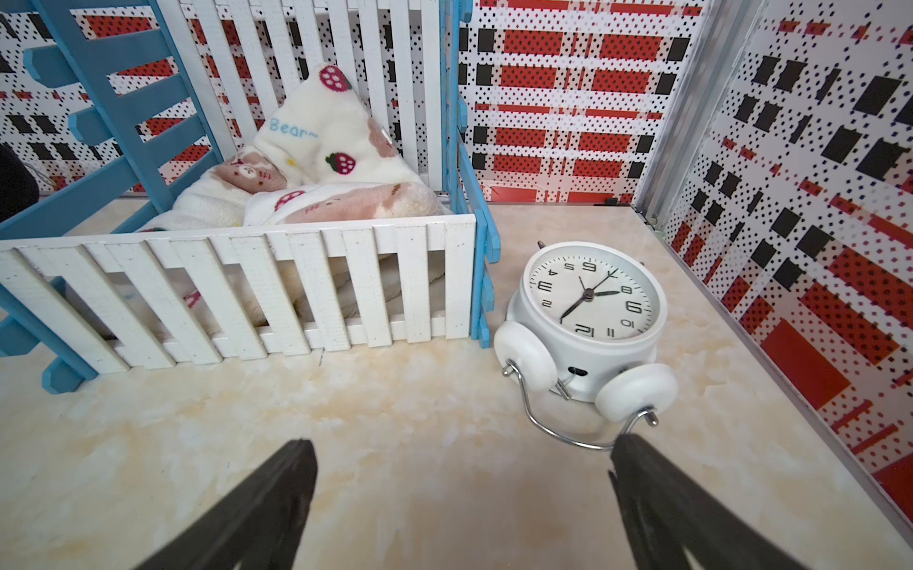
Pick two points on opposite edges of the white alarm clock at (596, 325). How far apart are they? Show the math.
Physical size: about 11.8 cm
Edge pixels: (576, 399), (618, 251)
Size in pixels = sqrt((618 - 576)^2 + (399 - 251)^2) = 154 px
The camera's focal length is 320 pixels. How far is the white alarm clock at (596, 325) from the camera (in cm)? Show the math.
Depth = focal length * physical size / size in pixels = 320 * 11.8 / 154 = 24.5 cm
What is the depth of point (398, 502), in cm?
17.9
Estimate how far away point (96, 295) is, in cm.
19.4
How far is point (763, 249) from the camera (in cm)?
33.4
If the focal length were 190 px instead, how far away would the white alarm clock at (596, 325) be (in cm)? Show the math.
Depth = focal length * physical size / size in pixels = 190 * 11.8 / 154 = 14.6 cm
